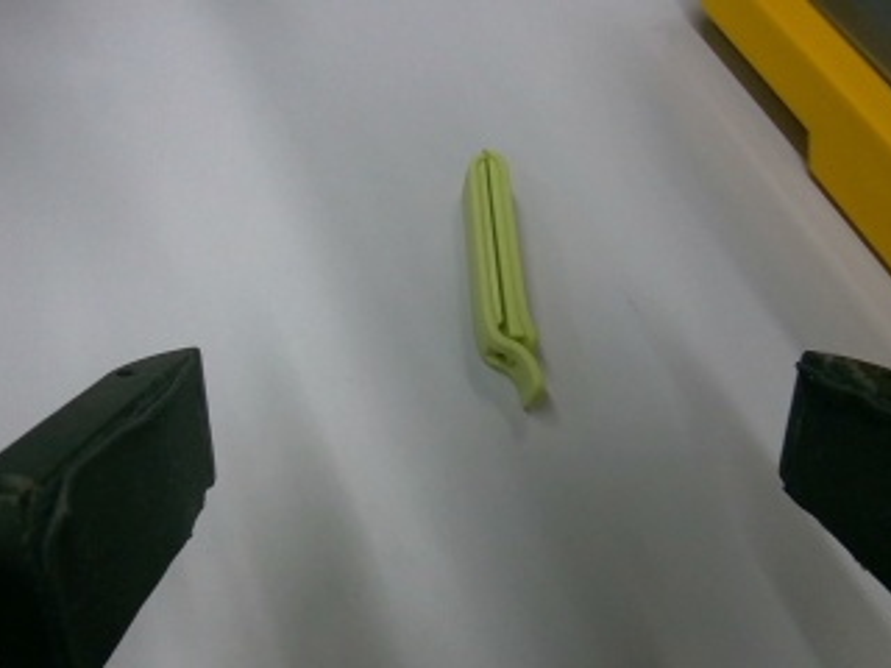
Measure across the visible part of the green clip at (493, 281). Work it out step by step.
Real size ~ 1.2 cm
Edges: (471, 286), (524, 276)
Size in pixels = sqrt((524 - 471)**2 + (286 - 276)**2) = 54 px
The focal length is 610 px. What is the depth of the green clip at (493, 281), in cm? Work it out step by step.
Depth = focal length * real size / size in pixels = 610 * 1.2 / 54 = 13.6 cm
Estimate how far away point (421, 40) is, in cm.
18.9
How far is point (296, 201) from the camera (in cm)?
15.8
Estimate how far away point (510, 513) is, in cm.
13.0
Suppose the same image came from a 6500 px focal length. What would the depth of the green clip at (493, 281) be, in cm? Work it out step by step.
Depth = focal length * real size / size in pixels = 6500 * 1.2 / 54 = 144.4 cm
